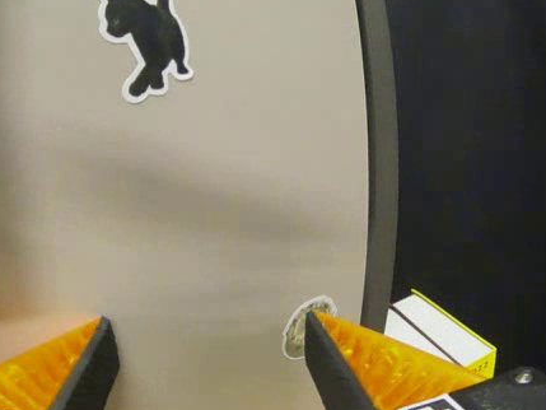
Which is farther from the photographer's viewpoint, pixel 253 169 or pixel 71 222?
pixel 253 169

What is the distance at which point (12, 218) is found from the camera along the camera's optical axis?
11.9 cm

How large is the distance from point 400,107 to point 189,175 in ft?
2.34

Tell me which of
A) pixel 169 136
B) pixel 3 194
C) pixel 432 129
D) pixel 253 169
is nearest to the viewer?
pixel 3 194

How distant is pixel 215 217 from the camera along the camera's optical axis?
0.17 m

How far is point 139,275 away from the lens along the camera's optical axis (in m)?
0.15

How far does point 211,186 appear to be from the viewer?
6.54 inches

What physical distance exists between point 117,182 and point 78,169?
0.052 feet

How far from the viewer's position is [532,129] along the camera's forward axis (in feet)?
2.62

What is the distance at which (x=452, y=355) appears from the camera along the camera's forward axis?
0.37 meters

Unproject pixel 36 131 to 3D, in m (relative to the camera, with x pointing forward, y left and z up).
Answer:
(0.118, 0.080, 0.026)

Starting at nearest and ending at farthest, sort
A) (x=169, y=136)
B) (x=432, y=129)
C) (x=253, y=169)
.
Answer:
1. (x=169, y=136)
2. (x=253, y=169)
3. (x=432, y=129)

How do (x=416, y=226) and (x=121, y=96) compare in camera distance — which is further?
(x=416, y=226)

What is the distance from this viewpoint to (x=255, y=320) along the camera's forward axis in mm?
194

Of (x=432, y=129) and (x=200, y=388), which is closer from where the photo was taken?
(x=200, y=388)

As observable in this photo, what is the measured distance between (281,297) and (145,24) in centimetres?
15.5

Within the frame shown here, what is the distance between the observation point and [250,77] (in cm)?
16.7

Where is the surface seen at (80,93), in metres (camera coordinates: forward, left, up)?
(0.125, 0.067, 0.043)

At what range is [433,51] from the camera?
76.2 centimetres

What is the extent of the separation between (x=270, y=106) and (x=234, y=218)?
0.192 ft

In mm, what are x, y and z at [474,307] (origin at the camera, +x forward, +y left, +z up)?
(899, -502, -306)

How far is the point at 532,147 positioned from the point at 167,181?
0.93m

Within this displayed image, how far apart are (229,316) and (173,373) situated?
0.04m
